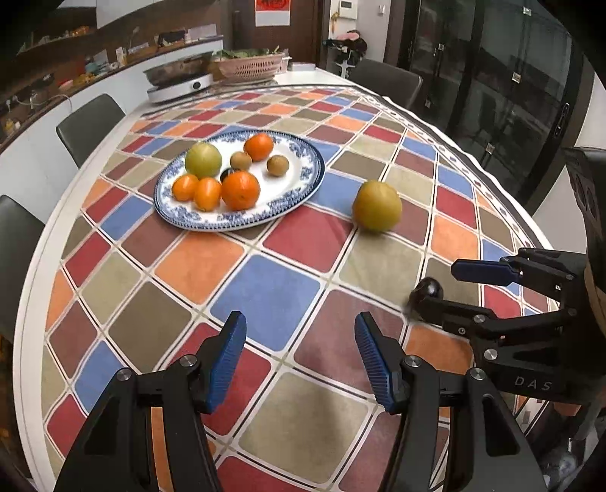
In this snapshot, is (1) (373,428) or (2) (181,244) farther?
(2) (181,244)

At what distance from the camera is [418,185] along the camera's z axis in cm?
28.4

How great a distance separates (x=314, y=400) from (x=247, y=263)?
4.94 inches

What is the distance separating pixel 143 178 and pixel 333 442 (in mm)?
398

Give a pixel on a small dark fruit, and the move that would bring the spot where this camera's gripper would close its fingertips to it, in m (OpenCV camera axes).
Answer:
(430, 290), offset (0.103, -0.009, 0.032)

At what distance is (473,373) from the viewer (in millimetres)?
61

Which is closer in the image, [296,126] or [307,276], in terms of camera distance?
[307,276]

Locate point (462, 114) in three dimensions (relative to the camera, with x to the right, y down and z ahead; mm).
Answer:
(1004, -884, 976)

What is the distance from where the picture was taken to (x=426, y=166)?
0.322 metres

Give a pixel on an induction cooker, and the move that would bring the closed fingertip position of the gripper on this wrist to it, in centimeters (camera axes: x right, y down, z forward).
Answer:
(174,92), offset (-40.7, -56.6, 39.6)

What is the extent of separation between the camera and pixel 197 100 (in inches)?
20.92

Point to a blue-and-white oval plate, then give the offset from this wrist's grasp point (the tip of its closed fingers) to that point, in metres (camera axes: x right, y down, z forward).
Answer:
[299,189], offset (-0.001, -0.108, 0.114)

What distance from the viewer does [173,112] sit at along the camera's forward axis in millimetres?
477

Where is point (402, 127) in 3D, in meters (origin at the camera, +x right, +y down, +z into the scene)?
(0.226, -0.288, 0.422)

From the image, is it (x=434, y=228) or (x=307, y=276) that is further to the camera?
(x=434, y=228)

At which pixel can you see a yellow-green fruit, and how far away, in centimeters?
[377,205], 19.7 centimeters

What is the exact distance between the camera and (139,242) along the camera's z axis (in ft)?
0.699

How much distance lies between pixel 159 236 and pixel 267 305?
14.6 centimetres

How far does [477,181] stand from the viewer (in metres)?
0.320

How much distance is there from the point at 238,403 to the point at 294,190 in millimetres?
209

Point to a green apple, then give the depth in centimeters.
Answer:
[203, 159], 24.4 centimeters

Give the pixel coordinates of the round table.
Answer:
[33, 288]

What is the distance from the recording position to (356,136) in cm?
36.3
